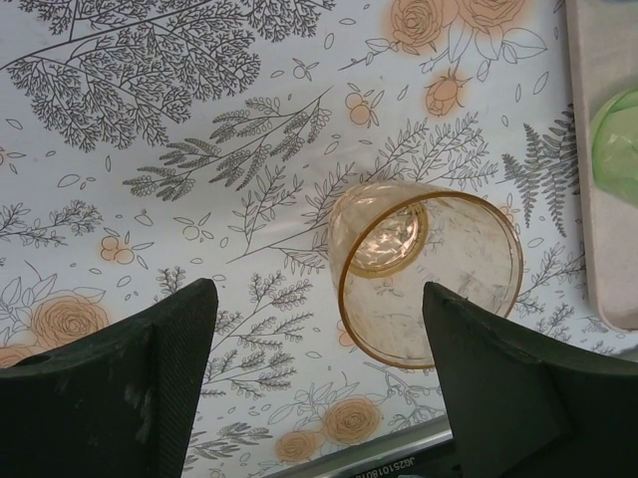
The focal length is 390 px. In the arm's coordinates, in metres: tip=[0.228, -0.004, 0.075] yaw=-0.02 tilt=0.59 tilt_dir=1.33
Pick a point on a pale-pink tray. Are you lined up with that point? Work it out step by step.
Pale-pink tray: at (598, 200)
Spot straight below the gripper: (301, 236)
Gap right in the image ≈ 0.180 m
Gap up in the image ≈ 0.015 m
Image right, in the arm's axes = (cos(yaw), sin(yaw)) = (cos(-0.02), sin(-0.02)) = (1.000, -0.020)
Image up, in the arm's axes = (-sin(yaw), cos(yaw)) = (0.020, 1.000)
Move = gap right × image right + gap up × image up = 0.180 × (1.000, -0.020) + 0.015 × (0.020, 1.000) = (0.180, 0.011) m
Target = tip + move = (0.228, -0.004) + (0.180, 0.011) = (0.408, 0.007) m
Length of the move = √(0.180² + 0.011²) = 0.180 m
Lined up (within 0.02 m)? 0.180 ≥ 0.02, so no
